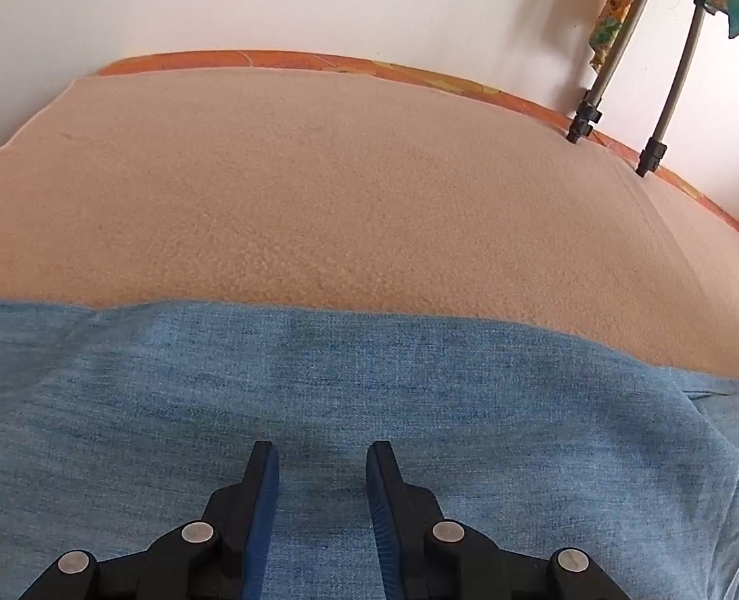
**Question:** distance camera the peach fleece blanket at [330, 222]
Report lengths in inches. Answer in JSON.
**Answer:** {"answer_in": 8.5}

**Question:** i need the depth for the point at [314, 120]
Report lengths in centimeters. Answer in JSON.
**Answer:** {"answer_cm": 28.8}

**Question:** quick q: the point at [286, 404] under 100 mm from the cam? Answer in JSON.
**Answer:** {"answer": false}

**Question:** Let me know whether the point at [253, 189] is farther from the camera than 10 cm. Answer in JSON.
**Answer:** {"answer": true}

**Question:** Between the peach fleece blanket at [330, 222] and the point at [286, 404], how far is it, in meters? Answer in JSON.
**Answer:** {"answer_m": 0.111}

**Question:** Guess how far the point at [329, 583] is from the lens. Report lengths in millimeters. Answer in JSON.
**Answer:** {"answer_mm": 101}

